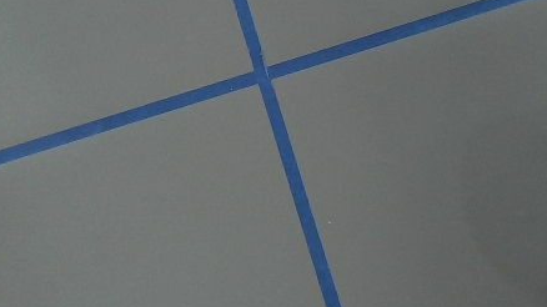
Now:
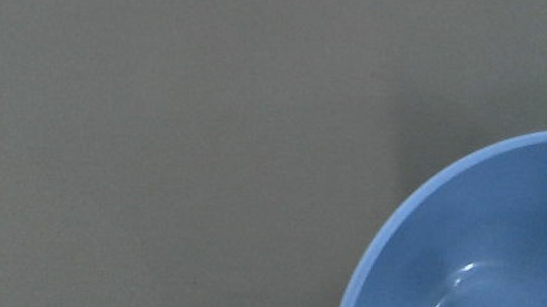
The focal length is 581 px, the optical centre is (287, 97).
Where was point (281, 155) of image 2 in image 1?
[525, 140]
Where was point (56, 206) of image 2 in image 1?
[414, 195]
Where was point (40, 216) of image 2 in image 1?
[407, 202]
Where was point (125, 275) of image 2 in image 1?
[461, 222]
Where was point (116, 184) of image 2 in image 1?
[442, 176]
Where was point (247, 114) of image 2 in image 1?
[500, 122]
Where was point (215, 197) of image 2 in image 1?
[496, 171]
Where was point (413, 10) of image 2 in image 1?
out of view
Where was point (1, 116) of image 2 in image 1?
[369, 154]
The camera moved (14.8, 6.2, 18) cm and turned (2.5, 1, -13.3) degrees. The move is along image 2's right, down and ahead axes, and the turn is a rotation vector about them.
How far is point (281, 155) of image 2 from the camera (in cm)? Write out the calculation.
Match in image 1: (525, 140)
Lens distortion: small
Corrected for the turn = (525, 140) rotated by (-2.5, -1, 13.3) degrees = (496, 218)
Disparity in x = 496 - 281 = 215 px
Pixels from centre = 496 - 287 = 209 px
Depth = (focal length × move right - pixels from centre × move ahead) / disparity = (581 × 14.8 - 209 × 18) / 215 = (8598.8 - 3762) / 215 = 4836.8 / 215 = 22.5 cm
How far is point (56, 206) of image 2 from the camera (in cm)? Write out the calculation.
Match in image 1: (414, 195)
Lens distortion: small
Corrected for the turn = (414, 195) rotated by (-2.5, -1, 13.3) degrees = (376, 246)
Disparity in x = 376 - 56 = 320 px
Pixels from centre = 376 - 287 = 89 px
Depth = (focal length × move right - pixels from centre × move ahead) / disparity = (581 × 14.8 - 89 × 18) / 320 = (8598.8 - 1602) / 320 = 6996.8 / 320 = 21.9 cm
